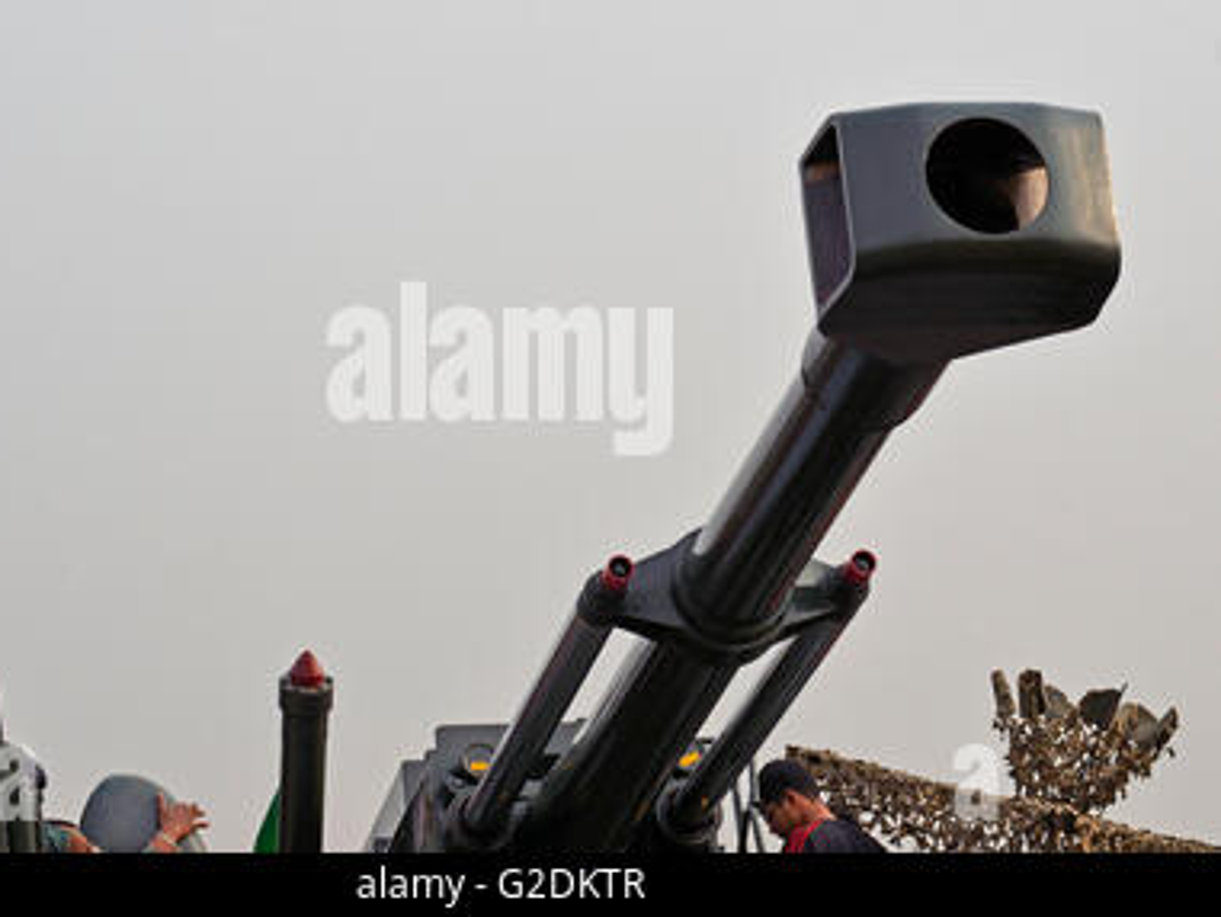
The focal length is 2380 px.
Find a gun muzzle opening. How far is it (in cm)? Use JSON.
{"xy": [988, 177], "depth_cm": 368.6}
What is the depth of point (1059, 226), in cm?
352.4
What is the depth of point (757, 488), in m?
4.514
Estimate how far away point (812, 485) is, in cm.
440.8
